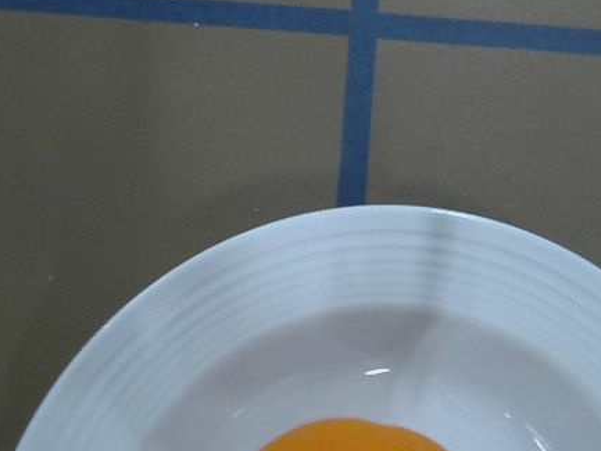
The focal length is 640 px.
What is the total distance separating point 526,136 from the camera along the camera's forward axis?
226mm

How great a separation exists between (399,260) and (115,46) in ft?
0.420

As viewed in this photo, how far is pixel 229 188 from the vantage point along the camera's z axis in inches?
8.79

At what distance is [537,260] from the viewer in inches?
7.30

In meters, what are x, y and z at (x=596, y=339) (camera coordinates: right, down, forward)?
(0.084, 0.033, 0.184)

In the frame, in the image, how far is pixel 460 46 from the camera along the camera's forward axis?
23.0 centimetres

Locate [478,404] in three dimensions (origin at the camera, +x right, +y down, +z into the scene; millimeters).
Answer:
(55, 55, 200)

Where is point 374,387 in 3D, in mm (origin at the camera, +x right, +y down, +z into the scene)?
(23, 50, 201)

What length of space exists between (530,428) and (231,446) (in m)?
0.092

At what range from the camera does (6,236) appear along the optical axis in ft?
0.724

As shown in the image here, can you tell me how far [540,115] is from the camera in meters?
0.227

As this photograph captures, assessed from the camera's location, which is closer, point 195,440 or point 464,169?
point 195,440

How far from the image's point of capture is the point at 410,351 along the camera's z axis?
0.637ft

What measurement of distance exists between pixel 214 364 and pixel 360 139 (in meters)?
0.093

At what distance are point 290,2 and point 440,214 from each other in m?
0.101

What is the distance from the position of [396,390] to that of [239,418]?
0.161 feet

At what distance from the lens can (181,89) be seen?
0.228 m

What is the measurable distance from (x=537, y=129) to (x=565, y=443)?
4.12 inches

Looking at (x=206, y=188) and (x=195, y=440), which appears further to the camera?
(x=206, y=188)

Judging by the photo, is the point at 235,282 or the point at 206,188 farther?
the point at 206,188

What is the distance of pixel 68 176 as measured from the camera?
0.224 metres
